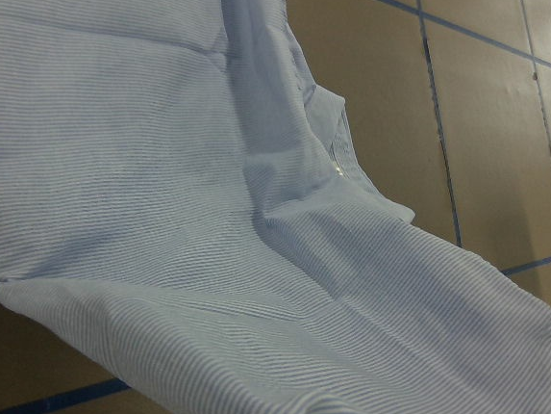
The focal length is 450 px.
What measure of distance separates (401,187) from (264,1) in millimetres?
281

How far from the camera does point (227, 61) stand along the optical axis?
0.39 meters

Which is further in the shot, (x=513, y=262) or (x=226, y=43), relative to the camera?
(x=513, y=262)

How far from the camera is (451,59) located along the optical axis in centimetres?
70.0

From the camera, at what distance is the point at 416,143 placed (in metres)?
0.60

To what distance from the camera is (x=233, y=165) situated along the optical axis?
0.36m

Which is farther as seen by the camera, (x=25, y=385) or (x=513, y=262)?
(x=513, y=262)

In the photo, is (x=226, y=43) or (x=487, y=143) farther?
(x=487, y=143)

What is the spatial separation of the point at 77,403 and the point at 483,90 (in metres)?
0.74

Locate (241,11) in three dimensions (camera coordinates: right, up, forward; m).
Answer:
(-0.030, 0.174, 0.399)

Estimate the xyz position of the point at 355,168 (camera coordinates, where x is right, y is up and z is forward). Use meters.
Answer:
(0.088, 0.043, 0.499)

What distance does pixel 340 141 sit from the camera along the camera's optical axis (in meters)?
0.49

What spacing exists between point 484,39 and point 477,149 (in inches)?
8.75

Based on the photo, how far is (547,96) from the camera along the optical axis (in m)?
0.94

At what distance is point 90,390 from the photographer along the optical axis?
298mm

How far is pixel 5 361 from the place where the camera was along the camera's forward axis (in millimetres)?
270

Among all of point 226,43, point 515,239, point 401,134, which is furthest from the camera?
point 515,239

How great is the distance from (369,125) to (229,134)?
0.767 feet

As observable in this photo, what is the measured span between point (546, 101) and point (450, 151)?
436 millimetres

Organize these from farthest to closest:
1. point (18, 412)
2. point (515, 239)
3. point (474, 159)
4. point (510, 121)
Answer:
point (510, 121), point (515, 239), point (474, 159), point (18, 412)

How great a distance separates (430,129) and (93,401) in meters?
0.53

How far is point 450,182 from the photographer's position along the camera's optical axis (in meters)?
0.64

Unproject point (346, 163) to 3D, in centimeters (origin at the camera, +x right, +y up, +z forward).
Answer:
(7.7, 4.8, 48.9)
